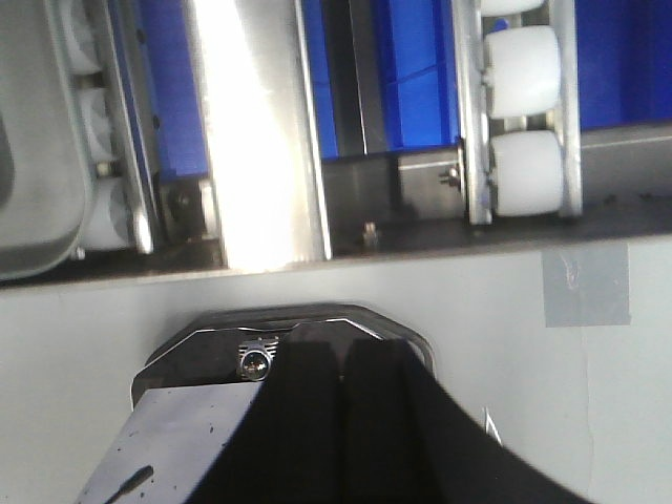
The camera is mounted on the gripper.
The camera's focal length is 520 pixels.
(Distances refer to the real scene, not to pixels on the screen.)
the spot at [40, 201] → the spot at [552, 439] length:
96.7 cm
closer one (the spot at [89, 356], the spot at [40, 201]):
the spot at [40, 201]
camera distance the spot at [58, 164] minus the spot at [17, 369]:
-79.2 cm
